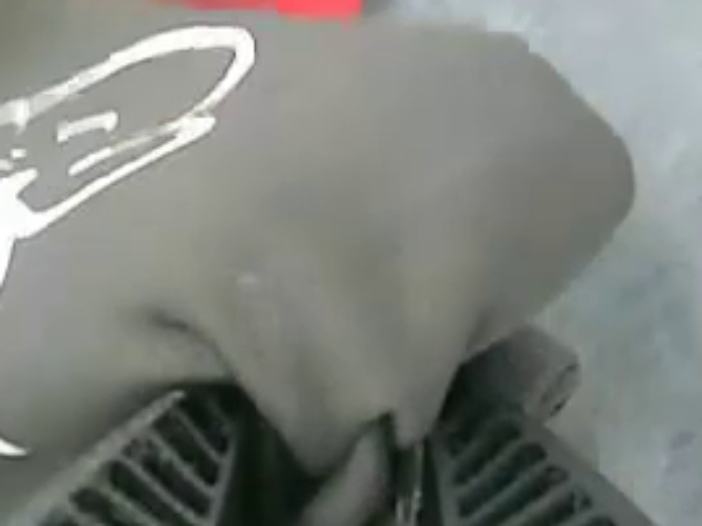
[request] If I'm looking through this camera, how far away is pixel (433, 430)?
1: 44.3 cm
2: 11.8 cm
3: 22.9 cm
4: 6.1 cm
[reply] 2: 11.8 cm
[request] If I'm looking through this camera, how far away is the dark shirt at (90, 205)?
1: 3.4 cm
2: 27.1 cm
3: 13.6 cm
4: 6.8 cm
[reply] 3: 13.6 cm
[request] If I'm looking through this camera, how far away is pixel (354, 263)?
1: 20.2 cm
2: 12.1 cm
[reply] 2: 12.1 cm
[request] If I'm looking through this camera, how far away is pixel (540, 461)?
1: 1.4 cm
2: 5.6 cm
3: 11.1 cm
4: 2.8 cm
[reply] 3: 11.1 cm
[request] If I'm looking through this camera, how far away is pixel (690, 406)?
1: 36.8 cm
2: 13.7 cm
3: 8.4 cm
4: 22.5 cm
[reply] 1: 36.8 cm
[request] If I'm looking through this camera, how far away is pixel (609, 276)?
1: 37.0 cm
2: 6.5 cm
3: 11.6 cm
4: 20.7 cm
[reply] 1: 37.0 cm
